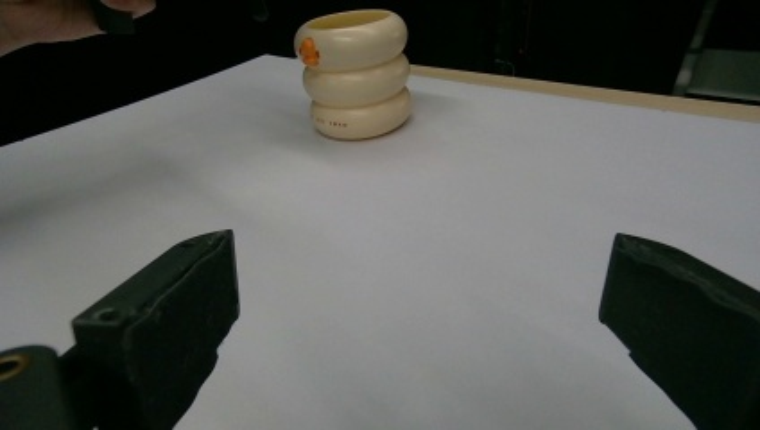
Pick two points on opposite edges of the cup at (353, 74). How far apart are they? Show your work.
Physical span ~ 9.9 cm
Edge pixels: (303, 82), (410, 67)
Apparent span = sqrt((410 - 303)**2 + (82 - 67)**2) = 108 px
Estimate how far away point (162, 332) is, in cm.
6.2
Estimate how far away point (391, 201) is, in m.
0.287
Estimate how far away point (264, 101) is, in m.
0.497
